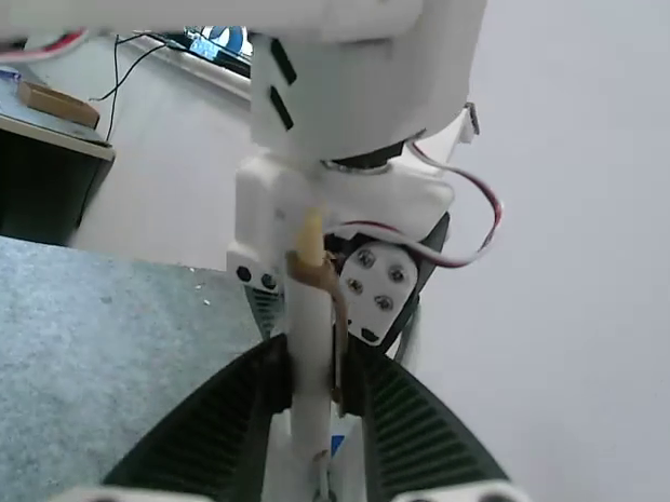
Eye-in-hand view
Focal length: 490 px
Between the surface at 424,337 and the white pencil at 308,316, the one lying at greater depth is the surface at 424,337.
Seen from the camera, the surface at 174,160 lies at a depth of 91 cm.
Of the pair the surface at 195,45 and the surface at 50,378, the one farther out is the surface at 195,45.
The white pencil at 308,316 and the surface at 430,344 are 40 cm apart.
